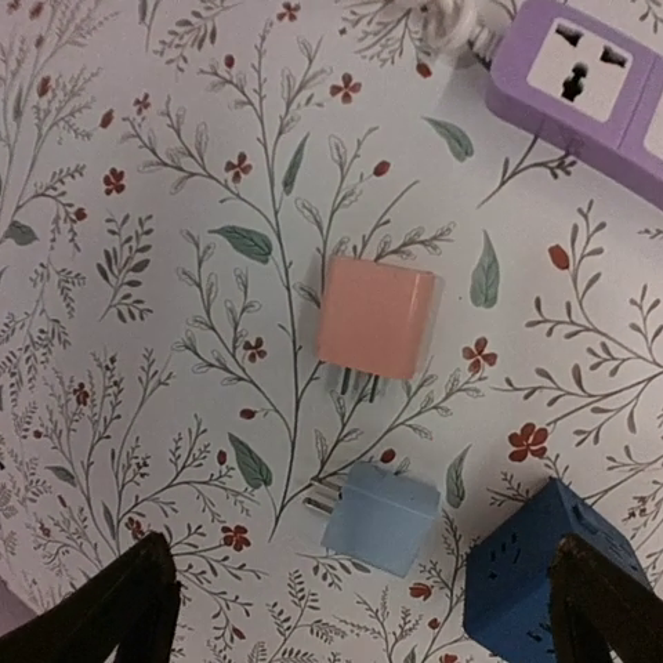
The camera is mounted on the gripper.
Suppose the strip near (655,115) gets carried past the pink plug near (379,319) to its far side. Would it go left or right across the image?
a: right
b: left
b
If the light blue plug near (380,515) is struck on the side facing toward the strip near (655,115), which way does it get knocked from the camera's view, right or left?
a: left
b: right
a
